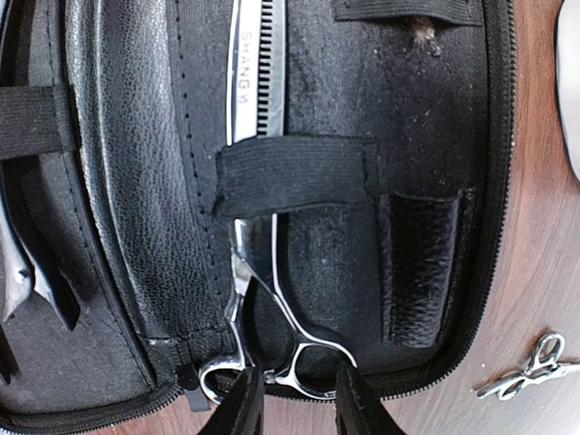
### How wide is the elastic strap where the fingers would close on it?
19 millimeters

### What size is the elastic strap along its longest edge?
42 millimeters

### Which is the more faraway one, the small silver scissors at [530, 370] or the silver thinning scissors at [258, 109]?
The small silver scissors

